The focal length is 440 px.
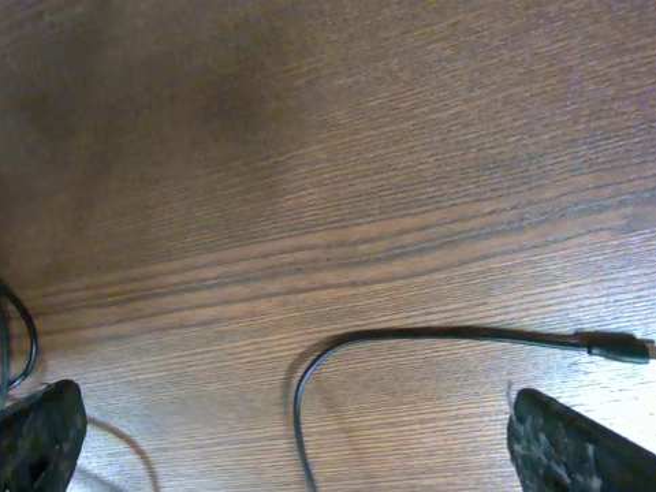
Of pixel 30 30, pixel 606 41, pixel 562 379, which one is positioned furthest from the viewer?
pixel 30 30

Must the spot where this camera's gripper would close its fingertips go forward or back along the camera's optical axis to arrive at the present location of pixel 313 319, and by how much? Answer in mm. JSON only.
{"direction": "forward", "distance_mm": 125}

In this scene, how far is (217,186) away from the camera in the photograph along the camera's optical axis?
0.718 ft

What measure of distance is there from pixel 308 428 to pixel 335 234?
10.2 cm

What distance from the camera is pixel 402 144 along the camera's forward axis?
201mm

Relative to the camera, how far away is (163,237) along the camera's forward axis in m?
0.228

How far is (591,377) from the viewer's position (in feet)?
0.661

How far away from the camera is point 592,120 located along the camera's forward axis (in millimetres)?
187

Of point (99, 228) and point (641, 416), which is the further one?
point (99, 228)

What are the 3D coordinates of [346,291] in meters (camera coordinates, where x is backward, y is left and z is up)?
(-0.215, -0.009, -0.022)

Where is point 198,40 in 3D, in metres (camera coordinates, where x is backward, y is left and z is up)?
(-0.210, 0.063, 0.100)

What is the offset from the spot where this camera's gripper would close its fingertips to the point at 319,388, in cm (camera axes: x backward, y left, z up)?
(-12.9, -0.1, -3.8)

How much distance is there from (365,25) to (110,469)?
0.279 meters

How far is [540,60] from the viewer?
187 millimetres

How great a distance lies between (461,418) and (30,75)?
284 millimetres

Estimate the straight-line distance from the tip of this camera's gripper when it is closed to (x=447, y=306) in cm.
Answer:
12.8

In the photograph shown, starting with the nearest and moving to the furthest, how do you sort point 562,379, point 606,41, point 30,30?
point 606,41
point 562,379
point 30,30

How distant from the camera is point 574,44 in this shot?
0.184 metres

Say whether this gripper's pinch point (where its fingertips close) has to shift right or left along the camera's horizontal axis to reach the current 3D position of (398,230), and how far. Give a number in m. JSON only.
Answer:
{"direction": "right", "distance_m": 0.038}

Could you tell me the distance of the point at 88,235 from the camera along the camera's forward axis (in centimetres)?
23.5

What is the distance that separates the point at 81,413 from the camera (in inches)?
3.60

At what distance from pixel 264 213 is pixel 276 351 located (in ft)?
0.231

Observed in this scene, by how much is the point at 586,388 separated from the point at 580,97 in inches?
4.94

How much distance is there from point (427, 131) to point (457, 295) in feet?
0.246

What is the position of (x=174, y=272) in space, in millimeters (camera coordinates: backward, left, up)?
(-229, 81, -14)

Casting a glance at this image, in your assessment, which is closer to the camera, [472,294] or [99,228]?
[472,294]

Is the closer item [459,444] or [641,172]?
[641,172]
